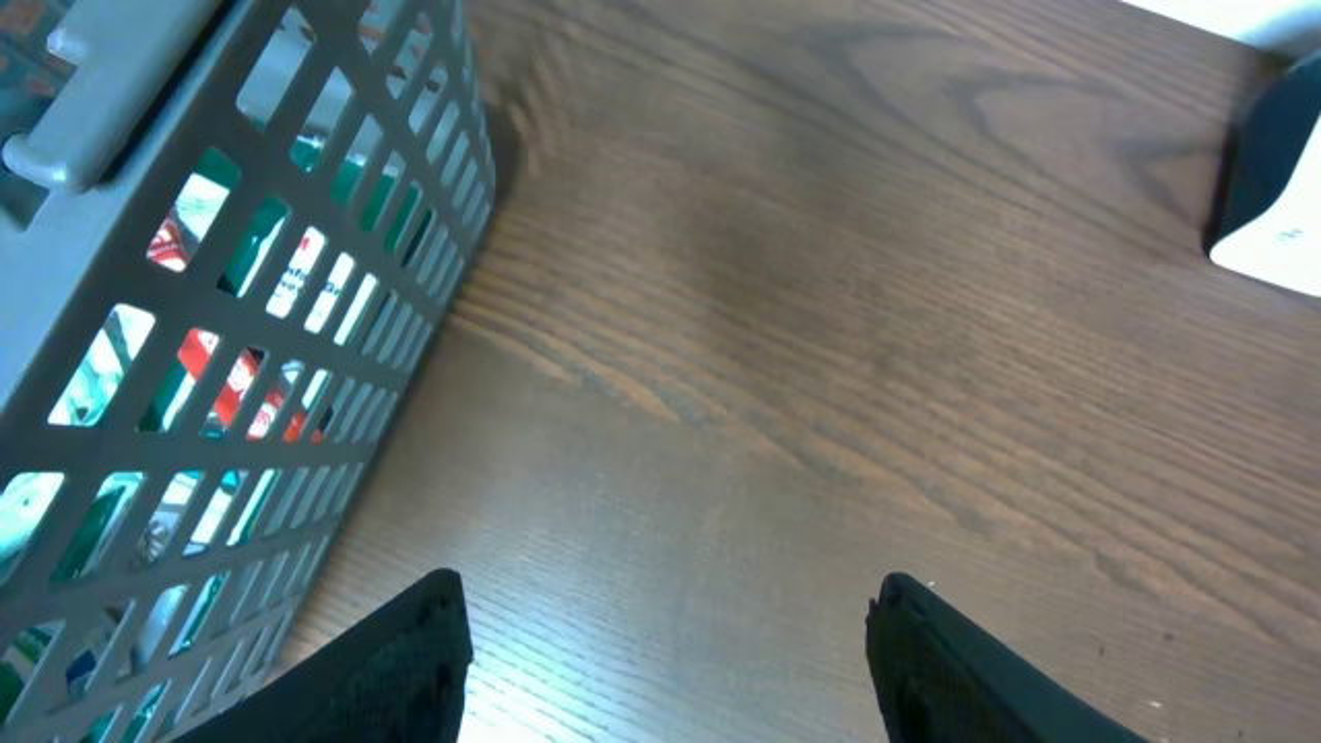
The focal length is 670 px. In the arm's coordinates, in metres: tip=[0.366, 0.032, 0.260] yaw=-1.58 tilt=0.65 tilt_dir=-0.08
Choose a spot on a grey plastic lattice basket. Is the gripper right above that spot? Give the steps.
Grey plastic lattice basket: at (186, 496)
Going straight down, the gripper lands at: (635, 528)
Error right in the image: about -0.128 m
Error up in the image: about 0.015 m
Image right, in the arm's axes = (cos(yaw), sin(yaw)) = (cos(-1.58), sin(-1.58)) = (-0.009, -1.000)
Image up, in the arm's axes = (-sin(yaw), cos(yaw)) = (1.000, -0.009)
Move = error right * image right + error up * image up = -0.128 * (-0.009, -1.000) + 0.015 * (1.000, -0.009) = (0.016, 0.128) m
New position = tip + move = (0.366, 0.032) + (0.016, 0.128) = (0.382, 0.160) m
Distance to move = sqrt(0.016^2 + 0.128^2) = 0.129 m
Lined up (within 0.02 m)? 0.129 >= 0.02, so no
